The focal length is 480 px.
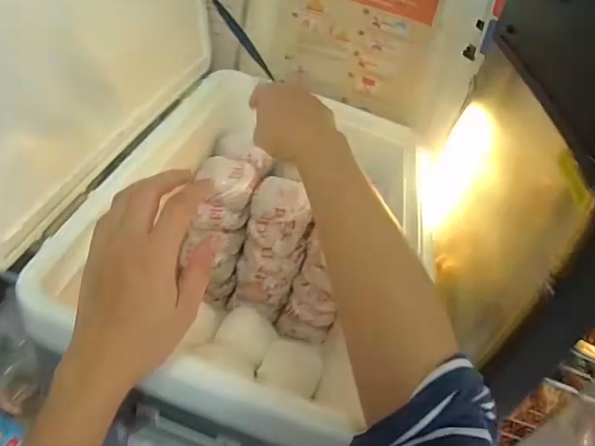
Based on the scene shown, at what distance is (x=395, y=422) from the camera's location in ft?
0.773

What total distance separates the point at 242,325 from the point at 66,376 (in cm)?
36.1

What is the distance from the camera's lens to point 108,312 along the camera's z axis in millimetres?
255

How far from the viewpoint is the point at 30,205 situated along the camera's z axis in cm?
33.0

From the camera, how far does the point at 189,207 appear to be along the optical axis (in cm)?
29.2

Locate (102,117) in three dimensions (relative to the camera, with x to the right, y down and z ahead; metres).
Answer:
(-0.179, -0.103, 0.420)

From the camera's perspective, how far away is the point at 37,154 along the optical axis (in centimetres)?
33.2

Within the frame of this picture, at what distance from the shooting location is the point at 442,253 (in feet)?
1.548

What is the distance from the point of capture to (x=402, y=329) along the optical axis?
0.281 metres

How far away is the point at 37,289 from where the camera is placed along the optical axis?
304mm

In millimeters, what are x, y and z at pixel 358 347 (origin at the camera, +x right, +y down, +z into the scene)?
(39, 73, 283)

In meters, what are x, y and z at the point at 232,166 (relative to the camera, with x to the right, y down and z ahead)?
(-0.083, -0.073, 0.617)

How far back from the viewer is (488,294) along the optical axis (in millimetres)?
467
